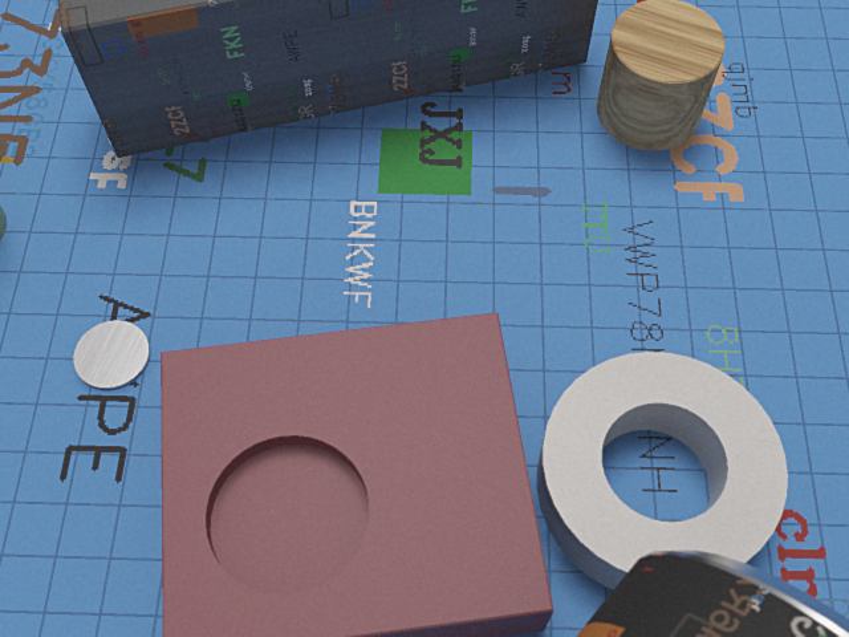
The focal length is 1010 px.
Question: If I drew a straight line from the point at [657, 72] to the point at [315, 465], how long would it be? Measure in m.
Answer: Around 0.152 m.

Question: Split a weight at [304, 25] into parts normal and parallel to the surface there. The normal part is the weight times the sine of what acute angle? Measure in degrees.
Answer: Around 0°.

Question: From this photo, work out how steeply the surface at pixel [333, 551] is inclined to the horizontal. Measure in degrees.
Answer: Around 0°.

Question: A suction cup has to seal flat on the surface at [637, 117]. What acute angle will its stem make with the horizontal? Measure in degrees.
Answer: Around 0°.

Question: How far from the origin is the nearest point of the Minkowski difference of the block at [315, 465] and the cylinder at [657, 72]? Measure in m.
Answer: Around 0.087 m.

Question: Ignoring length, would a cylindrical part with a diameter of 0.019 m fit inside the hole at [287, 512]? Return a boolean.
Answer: True

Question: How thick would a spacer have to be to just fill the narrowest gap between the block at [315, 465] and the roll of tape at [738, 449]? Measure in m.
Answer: Around 0.005 m.

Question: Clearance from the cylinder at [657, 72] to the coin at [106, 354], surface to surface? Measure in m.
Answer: Around 0.159 m.

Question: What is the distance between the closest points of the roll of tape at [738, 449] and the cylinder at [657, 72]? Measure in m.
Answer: Around 0.082 m.

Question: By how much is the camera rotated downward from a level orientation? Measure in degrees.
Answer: Around 62°.

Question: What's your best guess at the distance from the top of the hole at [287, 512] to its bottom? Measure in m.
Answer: Around 0.006 m.

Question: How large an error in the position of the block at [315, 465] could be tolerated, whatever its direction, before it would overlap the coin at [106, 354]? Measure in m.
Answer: Around 0.012 m.

